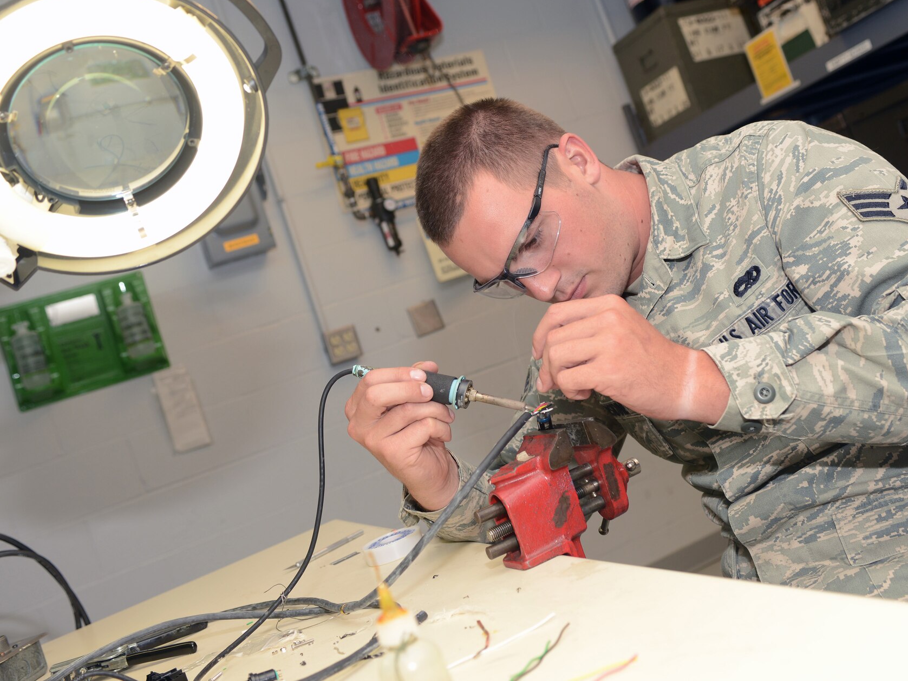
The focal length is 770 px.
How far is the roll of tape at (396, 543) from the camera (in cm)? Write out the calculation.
Edge pixels: (365, 556), (422, 534)
Real size ≈ 10.0 cm
Size in pixels = √((422 − 365)² + (556 − 534)²) = 61 px
Depth = focal length × real size ÷ size in pixels = 770 × 10.0 ÷ 61 = 126.2 cm
